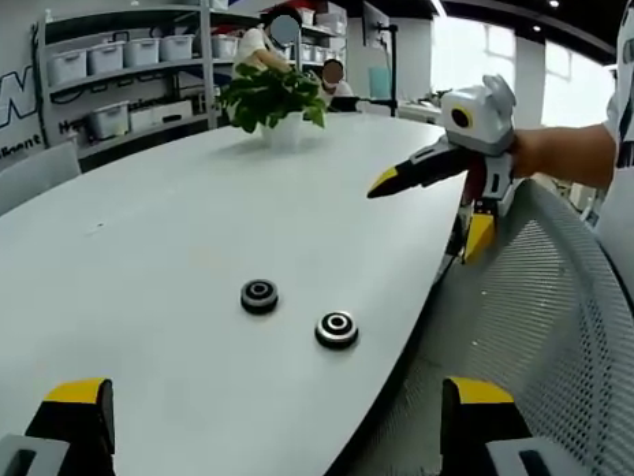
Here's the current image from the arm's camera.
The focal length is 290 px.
### What's the grasp width for the small metal wheel at (336,328)? Use m.
about 0.04 meters

### what depth is the green plant at (269,95) at
Use m.
about 0.81 meters

### What is the direct line distance between the green plant at (269,95) and the small metal wheel at (336,328)? Use m.
about 0.79 meters

